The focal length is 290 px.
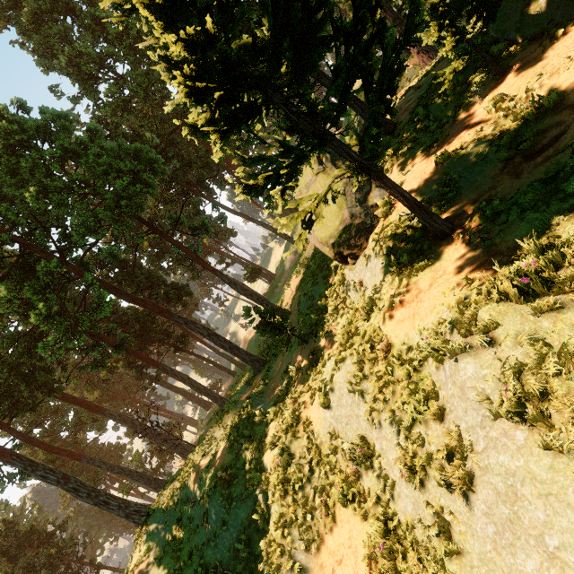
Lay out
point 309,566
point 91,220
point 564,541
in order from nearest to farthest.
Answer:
point 564,541, point 309,566, point 91,220

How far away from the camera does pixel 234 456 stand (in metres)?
13.2

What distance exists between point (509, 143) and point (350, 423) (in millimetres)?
7861

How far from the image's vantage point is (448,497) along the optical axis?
461 cm

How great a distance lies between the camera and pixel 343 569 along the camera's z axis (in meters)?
6.59

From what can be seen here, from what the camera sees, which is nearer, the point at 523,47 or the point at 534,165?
the point at 534,165

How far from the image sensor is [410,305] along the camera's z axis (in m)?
6.47

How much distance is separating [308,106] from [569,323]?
6.19 meters

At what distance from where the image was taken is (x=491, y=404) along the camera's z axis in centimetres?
372

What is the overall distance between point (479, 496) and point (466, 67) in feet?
41.3

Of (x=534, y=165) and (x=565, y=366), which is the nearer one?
(x=565, y=366)

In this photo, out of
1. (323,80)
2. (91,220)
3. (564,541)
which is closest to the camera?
(564,541)

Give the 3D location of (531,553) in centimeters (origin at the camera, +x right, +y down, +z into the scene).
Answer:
(270, 295, 317)

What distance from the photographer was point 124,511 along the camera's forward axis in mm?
16172

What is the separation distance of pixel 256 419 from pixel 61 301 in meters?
12.8

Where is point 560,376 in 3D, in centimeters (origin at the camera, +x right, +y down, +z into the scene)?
(297, 97, 312)

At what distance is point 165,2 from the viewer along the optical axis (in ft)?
16.0

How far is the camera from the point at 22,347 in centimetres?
2389

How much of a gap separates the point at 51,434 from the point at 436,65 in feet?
207

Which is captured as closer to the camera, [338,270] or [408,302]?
[408,302]

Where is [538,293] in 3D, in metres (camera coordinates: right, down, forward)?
(3.28, 0.09, 3.74)

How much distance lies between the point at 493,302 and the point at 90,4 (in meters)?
45.2

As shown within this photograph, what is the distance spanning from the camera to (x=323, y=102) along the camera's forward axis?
19.2ft
